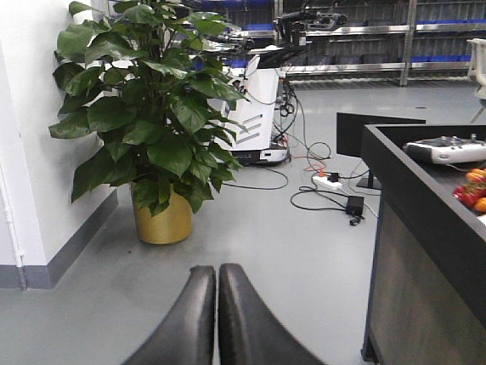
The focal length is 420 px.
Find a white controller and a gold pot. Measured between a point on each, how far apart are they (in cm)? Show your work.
White controller: at (451, 151), depth ≈ 98.1 cm
Gold pot: at (164, 219), depth ≈ 201.4 cm
Offset in the image plane ≈ 81.8 cm
Depth offset = 201.4 - 98.1 = 103.3 cm
Straight-line distance = √(offset in the image plane² + depth offset²) = √(81.8² + 103.3²) = 131.8 cm
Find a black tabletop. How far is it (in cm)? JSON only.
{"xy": [418, 170], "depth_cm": 84.6}
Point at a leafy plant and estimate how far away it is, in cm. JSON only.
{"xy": [155, 111], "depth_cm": 183.1}
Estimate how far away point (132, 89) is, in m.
1.78
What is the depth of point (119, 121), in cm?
167.9
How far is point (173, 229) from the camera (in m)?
2.05
